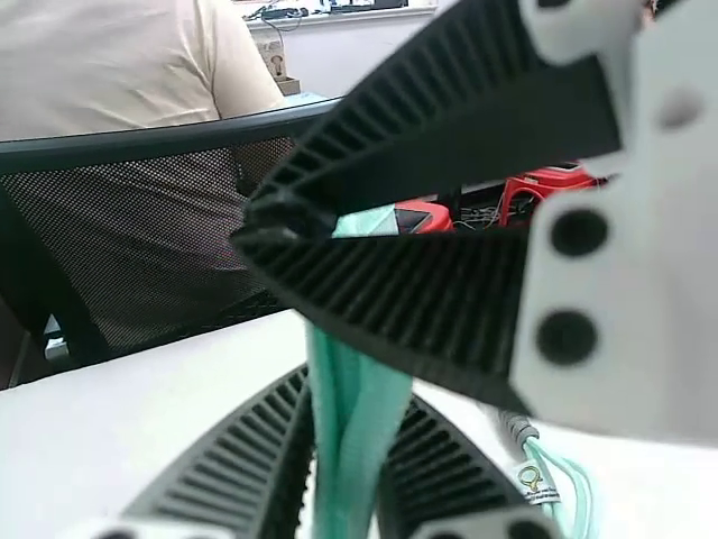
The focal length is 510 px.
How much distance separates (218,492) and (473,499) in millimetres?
44

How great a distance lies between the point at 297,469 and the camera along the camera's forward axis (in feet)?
0.333

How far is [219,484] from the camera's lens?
0.092m

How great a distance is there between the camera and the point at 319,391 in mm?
104

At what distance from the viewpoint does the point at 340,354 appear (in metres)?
0.104

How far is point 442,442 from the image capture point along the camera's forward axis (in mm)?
101

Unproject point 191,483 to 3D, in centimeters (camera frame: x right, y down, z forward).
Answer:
(-2.8, 4.0, 9.2)

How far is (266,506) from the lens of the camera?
0.088 metres

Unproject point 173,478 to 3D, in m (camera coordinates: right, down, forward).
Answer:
(-0.032, 0.040, 0.094)

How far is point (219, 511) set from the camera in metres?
0.086

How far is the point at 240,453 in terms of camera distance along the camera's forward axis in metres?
0.099

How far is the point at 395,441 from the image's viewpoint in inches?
4.03

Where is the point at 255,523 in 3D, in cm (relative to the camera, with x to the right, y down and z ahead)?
(-1.5, 4.3, 8.5)
